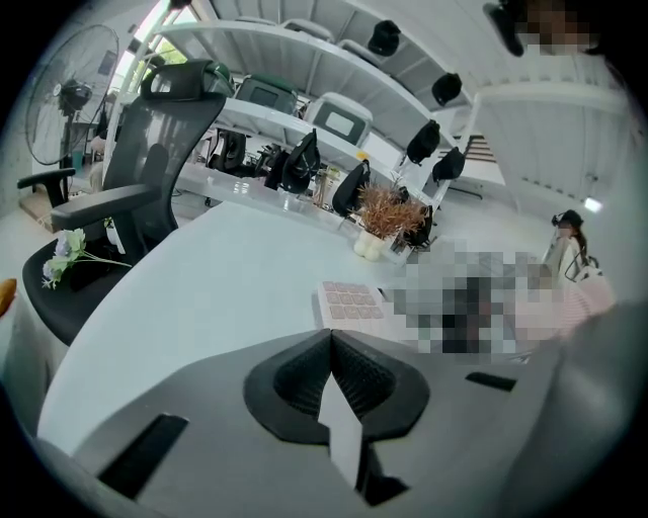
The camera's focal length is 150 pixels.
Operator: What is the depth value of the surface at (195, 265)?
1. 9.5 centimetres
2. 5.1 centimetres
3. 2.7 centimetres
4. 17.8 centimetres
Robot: 4
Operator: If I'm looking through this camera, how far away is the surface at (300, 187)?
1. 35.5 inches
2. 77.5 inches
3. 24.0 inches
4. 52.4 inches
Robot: 3
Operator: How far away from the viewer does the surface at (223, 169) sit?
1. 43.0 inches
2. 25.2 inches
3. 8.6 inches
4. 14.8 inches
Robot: 1
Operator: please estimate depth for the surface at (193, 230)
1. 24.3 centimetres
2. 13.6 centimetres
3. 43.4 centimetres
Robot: 1
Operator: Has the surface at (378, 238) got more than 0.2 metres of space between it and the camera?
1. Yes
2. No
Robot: 1
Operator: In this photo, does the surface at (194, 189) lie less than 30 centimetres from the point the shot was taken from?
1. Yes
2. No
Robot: 2
